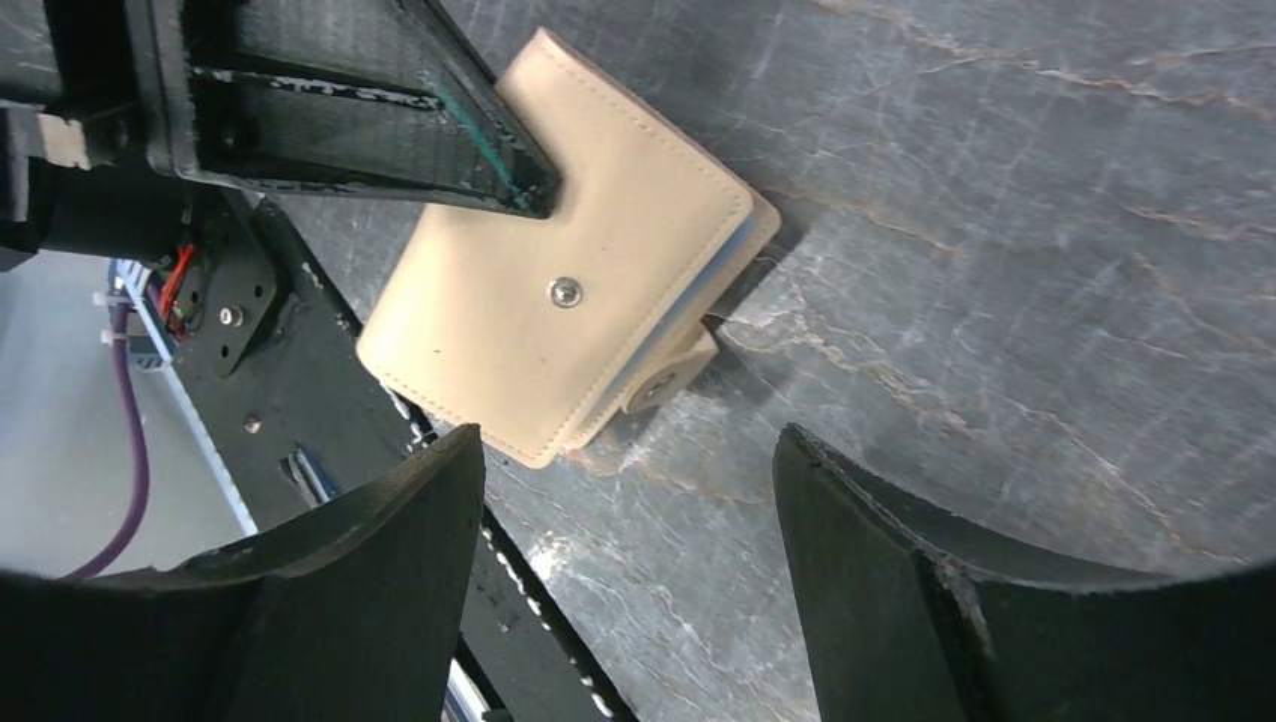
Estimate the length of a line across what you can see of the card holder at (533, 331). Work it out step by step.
True size ≈ 8.2 cm
Opposite edges: (467, 209), (714, 351)
Apparent size = √((714 − 467)² + (351 − 209)²) = 285 px
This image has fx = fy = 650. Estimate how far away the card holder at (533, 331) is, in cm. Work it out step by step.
Distance from the camera = focal length × true size / apparent size = 650 × 8.2 / 285 = 18.7 cm
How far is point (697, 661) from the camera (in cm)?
20.7
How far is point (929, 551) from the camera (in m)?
0.078
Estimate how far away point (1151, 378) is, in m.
0.150
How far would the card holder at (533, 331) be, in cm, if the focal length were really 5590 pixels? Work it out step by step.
Distance from the camera = focal length × true size / apparent size = 5590 × 8.2 / 285 = 160.8 cm
